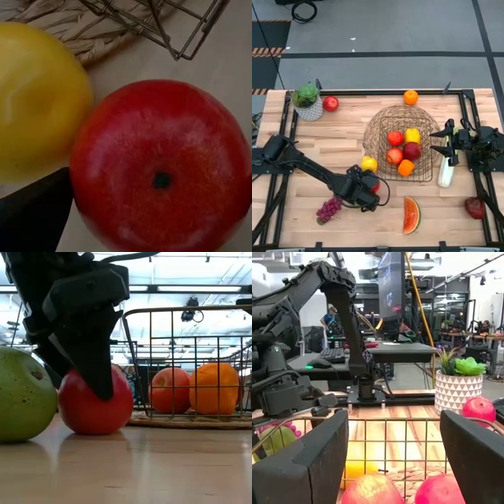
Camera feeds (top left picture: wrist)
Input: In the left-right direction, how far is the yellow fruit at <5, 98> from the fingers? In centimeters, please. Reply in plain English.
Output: Measured left/right from the fingertips, the yellow fruit at <5, 98> sits 6.6 centimeters to the left.
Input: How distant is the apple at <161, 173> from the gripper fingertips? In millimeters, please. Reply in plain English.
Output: Right now, the apple at <161, 173> is 30 millimeters from the gripper tips.
